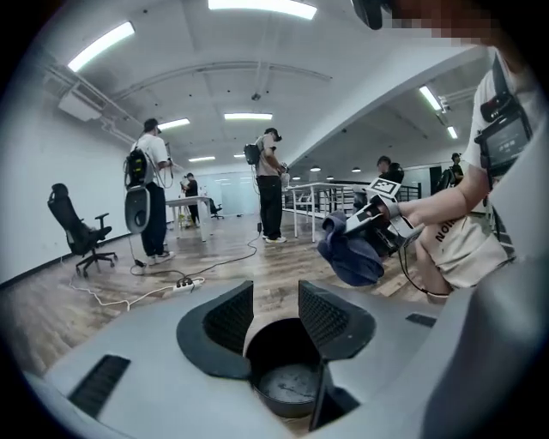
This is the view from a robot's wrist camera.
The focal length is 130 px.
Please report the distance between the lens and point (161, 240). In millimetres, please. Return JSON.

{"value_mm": 1147}

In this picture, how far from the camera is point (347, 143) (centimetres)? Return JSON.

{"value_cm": 345.4}

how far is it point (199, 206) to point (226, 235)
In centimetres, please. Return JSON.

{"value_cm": 72.7}

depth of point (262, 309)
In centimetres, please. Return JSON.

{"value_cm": 62.8}

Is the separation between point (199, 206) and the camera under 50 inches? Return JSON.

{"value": false}

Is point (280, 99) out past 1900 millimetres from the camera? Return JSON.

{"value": true}

